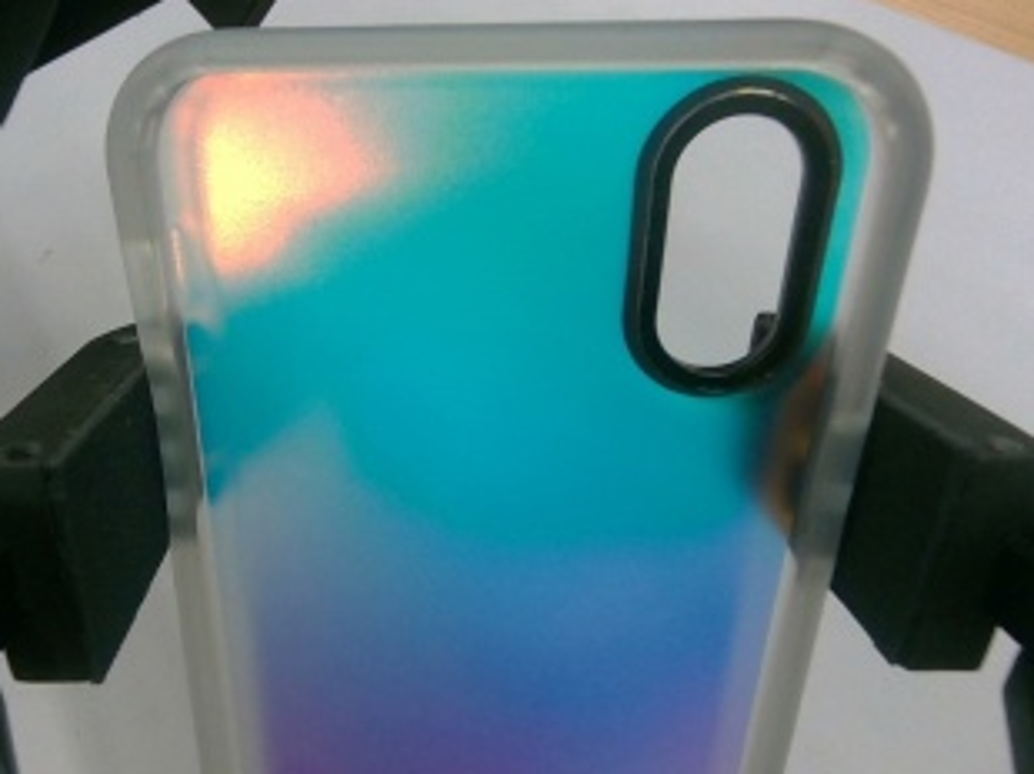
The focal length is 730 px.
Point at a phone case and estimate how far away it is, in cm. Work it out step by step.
Position in the image: (495, 458)
Endpoints: (155, 397), (875, 397)
Span in the image = 875 - 155 = 720 px
Actual span ≈ 7.5 cm
Depth = focal length * actual span / span in the image = 730 * 7.5 / 720 = 7.6 cm
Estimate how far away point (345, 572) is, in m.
0.086
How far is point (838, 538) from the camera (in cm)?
8.0
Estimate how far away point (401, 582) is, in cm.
8.5
